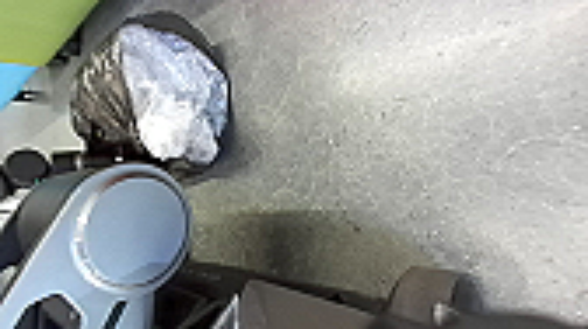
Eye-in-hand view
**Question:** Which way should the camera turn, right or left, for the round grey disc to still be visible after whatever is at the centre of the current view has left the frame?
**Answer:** Left.

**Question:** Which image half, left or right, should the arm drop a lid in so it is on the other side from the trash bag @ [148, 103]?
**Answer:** Right.

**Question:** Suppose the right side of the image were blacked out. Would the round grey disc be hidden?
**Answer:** No.

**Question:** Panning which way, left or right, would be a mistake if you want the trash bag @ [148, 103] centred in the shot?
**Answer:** Right.

